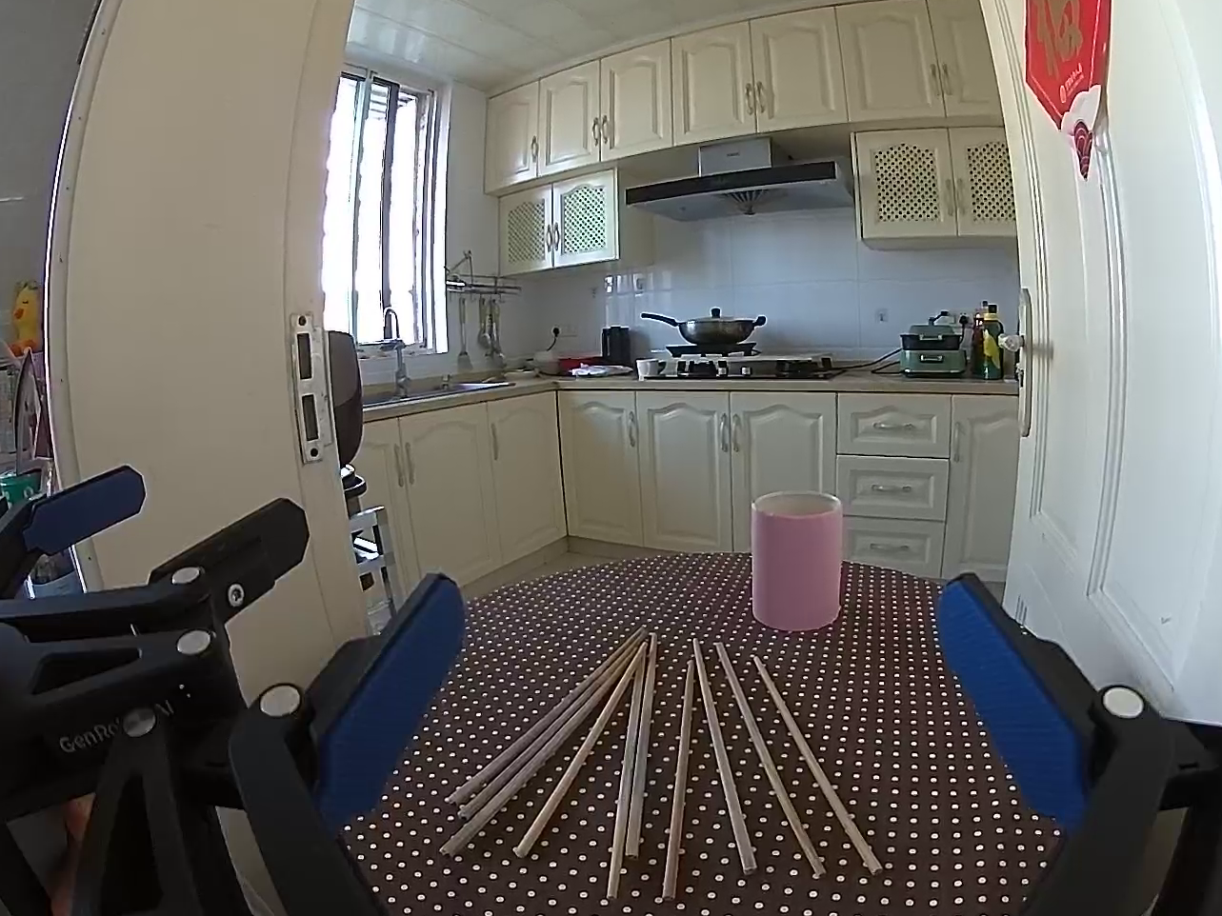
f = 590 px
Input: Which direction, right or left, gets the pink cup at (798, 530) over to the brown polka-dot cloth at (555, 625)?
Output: left
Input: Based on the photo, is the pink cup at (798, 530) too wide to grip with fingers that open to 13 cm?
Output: no
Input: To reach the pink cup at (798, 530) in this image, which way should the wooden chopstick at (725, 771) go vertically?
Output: up
